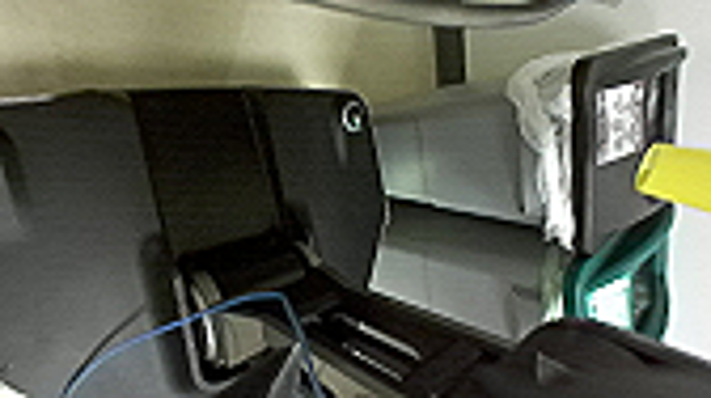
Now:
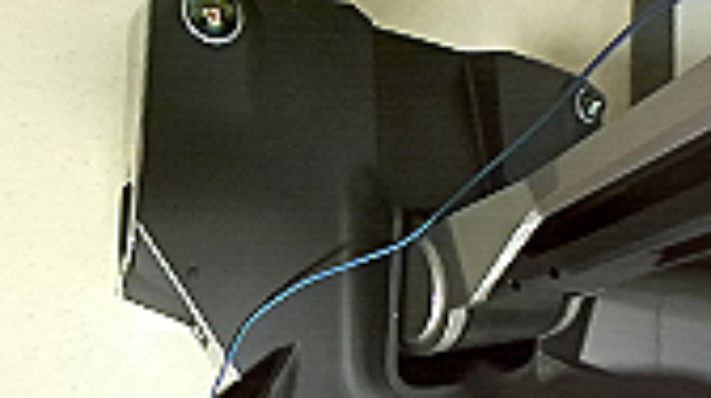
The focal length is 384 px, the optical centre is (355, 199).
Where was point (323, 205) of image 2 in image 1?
[116, 282]
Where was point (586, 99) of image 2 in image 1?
[349, 115]
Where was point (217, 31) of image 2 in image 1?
out of view
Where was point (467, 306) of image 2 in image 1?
[234, 337]
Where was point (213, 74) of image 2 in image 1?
out of view
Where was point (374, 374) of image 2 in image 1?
[186, 388]
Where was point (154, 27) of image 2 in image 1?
out of view
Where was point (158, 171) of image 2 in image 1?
out of view
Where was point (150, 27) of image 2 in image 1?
out of view
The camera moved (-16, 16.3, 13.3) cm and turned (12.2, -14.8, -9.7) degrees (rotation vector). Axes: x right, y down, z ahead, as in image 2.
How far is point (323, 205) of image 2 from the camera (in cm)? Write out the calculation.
In image 1: (116, 282)
Lens distortion: small
Without the rotation = (116, 282) rotated by (-12.2, 14.8, 9.7) degrees = (212, 325)
Shift in y = 325 - 205 = 120 px
Pixels from centre = 325 - 199 = 126 px
Depth = (focal length * move down - pixels from centre * move ahead) / shift = (384 * 16.3 - 126 * 13.3) / 120 = (6259.2 - 1675.8) / 120 = 4583.4 / 120 = 38.2 cm
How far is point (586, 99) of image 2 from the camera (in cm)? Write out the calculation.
In image 1: (349, 115)
Lens distortion: small
Without the rotation = (349, 115) rotated by (-12.2, 14.8, 9.7) degrees = (457, 205)
Shift in x = 457 - 586 = -129 px
Pixels from centre = 457 - 355 = 102 px
Depth = (focal length * move right - pixels from centre * move ahead) / shift = (384 * (-16) - 102 * 13.3) / (-129) = (-6144 - 1356.6) / (-129) = -7500.6 / (-129) = 58.1 cm
